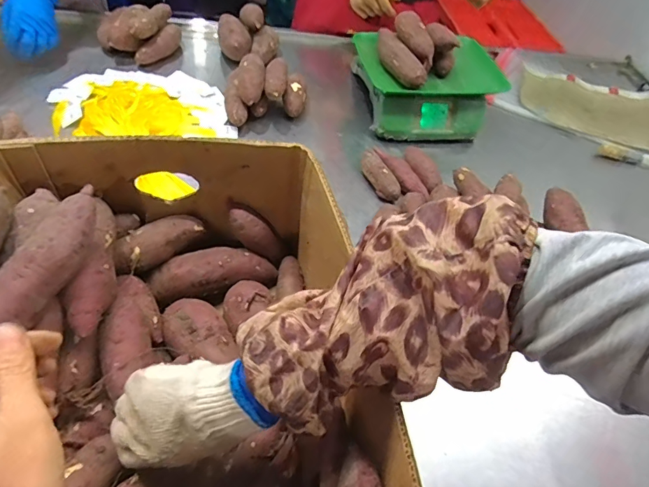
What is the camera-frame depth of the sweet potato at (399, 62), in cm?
84.8
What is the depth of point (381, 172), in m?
0.771
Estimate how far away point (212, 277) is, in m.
0.540
